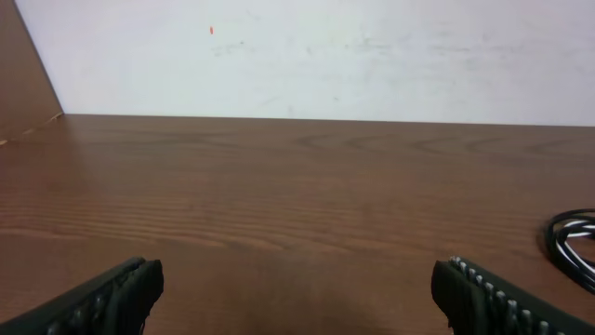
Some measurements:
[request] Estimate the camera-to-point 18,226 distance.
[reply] 34.9 cm
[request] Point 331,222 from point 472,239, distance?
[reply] 15.6 cm
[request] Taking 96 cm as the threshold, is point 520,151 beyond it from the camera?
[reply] nope
